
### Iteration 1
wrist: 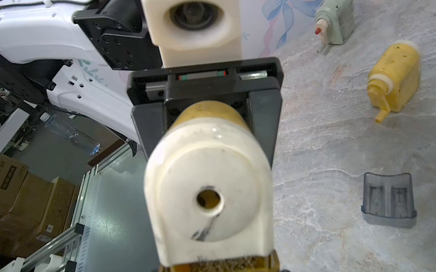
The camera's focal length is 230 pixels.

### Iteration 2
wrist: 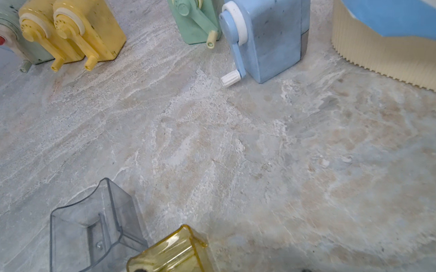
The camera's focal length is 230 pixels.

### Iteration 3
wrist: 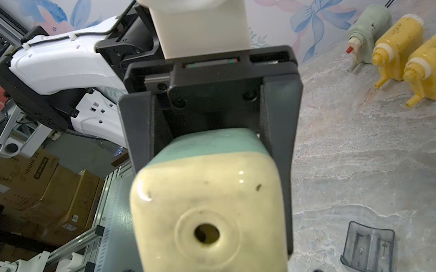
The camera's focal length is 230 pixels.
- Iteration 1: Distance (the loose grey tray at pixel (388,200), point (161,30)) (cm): 36.2
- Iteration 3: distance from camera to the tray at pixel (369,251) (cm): 30.1
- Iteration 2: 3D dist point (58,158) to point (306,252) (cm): 28.3
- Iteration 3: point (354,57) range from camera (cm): 47.1
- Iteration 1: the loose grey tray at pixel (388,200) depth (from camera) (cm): 30.4
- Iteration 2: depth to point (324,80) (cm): 23.2
